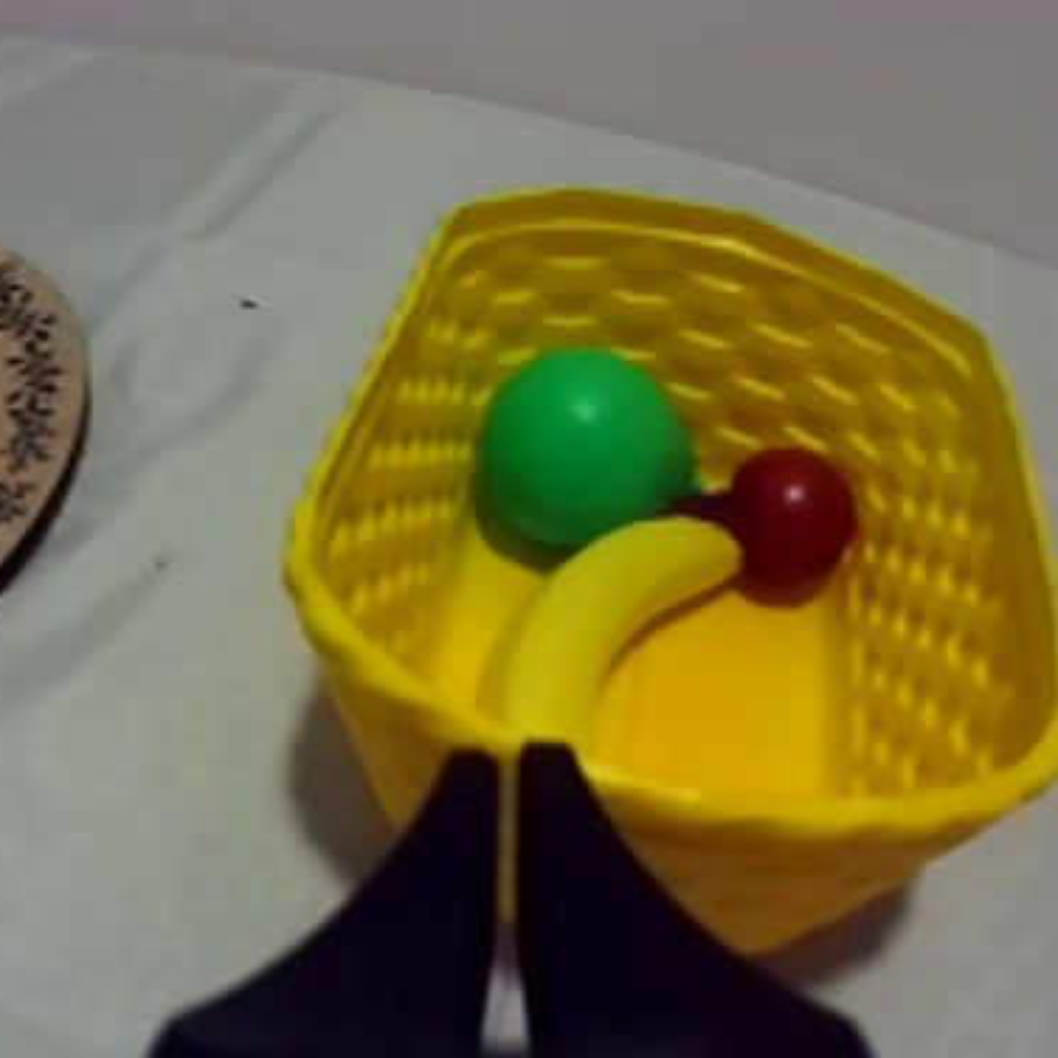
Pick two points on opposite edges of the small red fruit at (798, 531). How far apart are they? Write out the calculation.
True size ≈ 4.6 cm
Opposite edges: (741, 466), (832, 570)
Size in pixels = √((832 − 741)² + (570 − 466)²) = 138 px
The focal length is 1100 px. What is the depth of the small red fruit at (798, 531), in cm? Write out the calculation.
Depth = focal length × true size ÷ size in pixels = 1100 × 4.6 ÷ 138 = 36.7 cm
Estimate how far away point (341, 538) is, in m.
0.25
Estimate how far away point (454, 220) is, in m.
0.31
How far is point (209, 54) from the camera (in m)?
0.63
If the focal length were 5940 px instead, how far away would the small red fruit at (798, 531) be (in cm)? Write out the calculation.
Depth = focal length × true size ÷ size in pixels = 5940 × 4.6 ÷ 138 = 198.0 cm
